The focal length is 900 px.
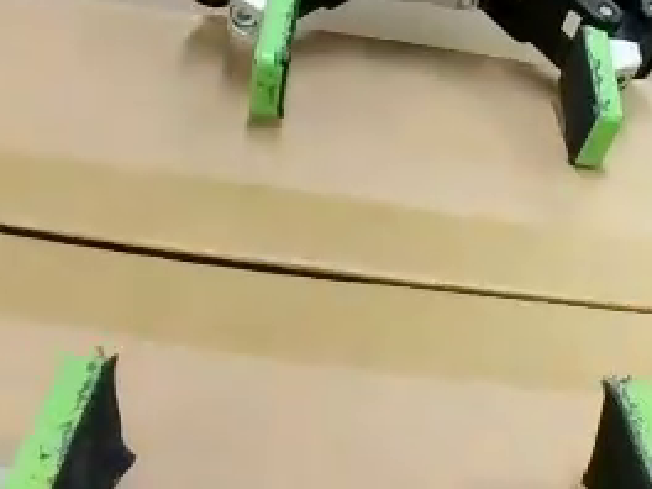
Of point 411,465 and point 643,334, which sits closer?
point 411,465

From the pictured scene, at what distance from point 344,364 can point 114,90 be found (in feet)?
0.394

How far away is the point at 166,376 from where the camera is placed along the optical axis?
0.162 m

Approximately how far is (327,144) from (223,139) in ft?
0.091

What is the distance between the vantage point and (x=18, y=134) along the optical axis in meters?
0.226

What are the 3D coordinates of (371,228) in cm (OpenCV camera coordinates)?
(1.1, -0.4, 21.3)

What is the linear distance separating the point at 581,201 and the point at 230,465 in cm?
12.8

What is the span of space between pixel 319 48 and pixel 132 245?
0.375 feet

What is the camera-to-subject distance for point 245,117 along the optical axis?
246 millimetres

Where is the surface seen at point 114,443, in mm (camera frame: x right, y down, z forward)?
(-34, 32, 140)

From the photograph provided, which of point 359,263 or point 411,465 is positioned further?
point 359,263

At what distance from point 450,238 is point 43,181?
10.0 centimetres

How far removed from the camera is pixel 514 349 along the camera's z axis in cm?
18.5

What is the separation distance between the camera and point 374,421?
0.524 ft

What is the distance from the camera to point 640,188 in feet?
0.789

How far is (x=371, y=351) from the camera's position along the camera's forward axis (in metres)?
0.177

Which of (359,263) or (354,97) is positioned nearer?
(359,263)

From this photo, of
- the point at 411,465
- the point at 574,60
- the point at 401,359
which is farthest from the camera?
the point at 574,60

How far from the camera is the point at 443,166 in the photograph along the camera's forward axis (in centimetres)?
23.8

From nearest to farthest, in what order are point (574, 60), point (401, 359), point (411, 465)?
point (411, 465), point (401, 359), point (574, 60)

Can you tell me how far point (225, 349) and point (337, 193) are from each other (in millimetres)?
65

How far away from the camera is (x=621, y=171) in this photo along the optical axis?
0.805ft

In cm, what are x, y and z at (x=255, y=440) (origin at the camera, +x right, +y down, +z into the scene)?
(-1.2, 3.4, 15.3)
